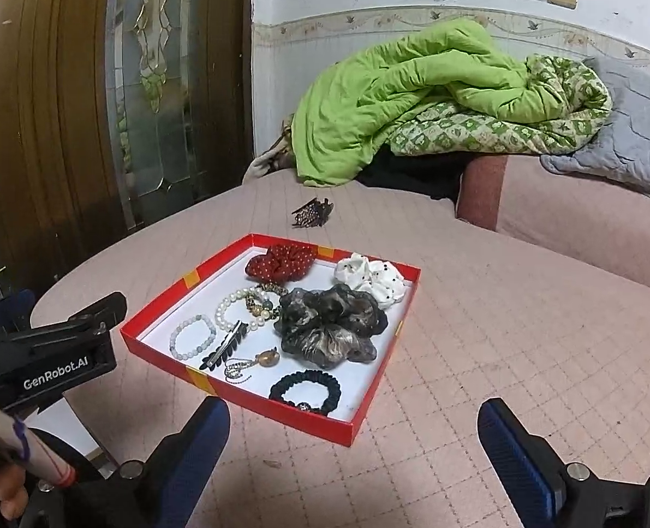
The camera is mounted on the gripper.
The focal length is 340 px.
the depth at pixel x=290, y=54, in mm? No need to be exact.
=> 1110mm.
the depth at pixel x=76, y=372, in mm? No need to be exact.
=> 120mm.
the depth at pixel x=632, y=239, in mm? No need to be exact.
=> 480mm.
